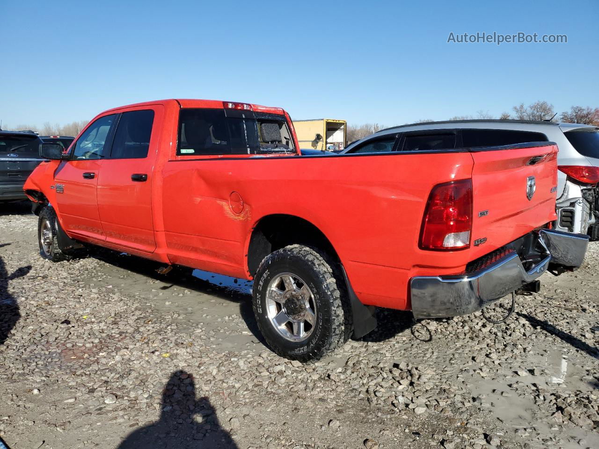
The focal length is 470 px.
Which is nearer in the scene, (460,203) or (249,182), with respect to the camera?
(460,203)

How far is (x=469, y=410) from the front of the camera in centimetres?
282

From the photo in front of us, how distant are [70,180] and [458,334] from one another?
15.4 ft

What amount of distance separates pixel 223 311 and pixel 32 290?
95.1 inches

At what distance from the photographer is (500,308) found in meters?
4.53

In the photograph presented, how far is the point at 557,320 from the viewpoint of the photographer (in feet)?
13.9

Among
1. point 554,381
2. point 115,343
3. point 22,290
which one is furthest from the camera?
point 22,290

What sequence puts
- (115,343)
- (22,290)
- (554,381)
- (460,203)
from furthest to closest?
(22,290)
(115,343)
(554,381)
(460,203)

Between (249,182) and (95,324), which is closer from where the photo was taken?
(249,182)

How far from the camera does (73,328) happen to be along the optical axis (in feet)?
13.9

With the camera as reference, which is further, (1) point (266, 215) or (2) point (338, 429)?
(1) point (266, 215)

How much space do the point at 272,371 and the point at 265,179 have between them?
140cm

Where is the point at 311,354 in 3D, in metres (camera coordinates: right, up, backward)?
(0.08, -0.92, -3.30)

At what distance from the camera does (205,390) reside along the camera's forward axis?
312cm

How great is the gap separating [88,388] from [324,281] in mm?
1755

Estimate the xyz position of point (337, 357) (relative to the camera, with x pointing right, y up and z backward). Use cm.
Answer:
(29, -103, -361)

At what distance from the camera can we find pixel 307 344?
3330mm

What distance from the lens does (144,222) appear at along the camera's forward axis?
14.8 feet

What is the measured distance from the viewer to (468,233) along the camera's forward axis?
8.82ft

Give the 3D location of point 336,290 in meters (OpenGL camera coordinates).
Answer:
(0.25, -0.45, -3.17)

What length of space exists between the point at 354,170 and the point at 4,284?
16.0ft

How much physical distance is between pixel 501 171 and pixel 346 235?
104 centimetres

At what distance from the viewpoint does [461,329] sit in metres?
4.10
